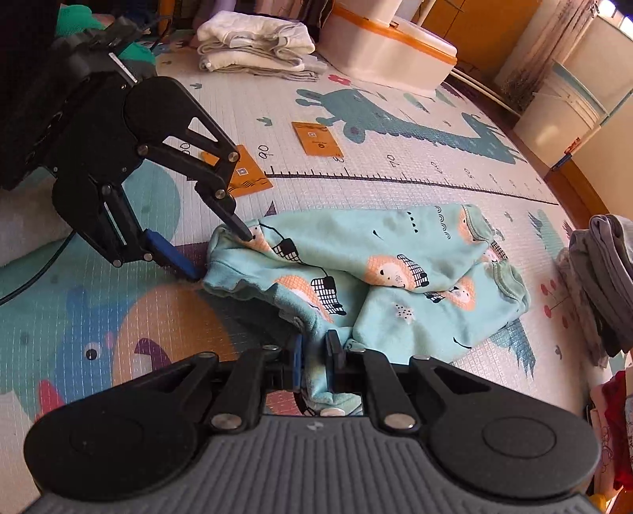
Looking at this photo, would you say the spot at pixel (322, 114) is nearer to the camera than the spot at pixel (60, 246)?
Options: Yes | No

No

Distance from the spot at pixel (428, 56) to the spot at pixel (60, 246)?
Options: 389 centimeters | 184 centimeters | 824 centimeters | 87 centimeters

87 centimeters

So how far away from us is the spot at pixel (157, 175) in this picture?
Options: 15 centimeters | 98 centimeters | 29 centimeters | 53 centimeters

29 centimeters

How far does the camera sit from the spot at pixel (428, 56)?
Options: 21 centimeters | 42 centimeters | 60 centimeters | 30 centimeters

60 centimeters

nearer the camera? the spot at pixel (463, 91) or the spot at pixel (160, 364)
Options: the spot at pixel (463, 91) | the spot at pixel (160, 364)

the spot at pixel (160, 364)

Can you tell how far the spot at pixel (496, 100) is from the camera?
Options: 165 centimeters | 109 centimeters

109 centimeters

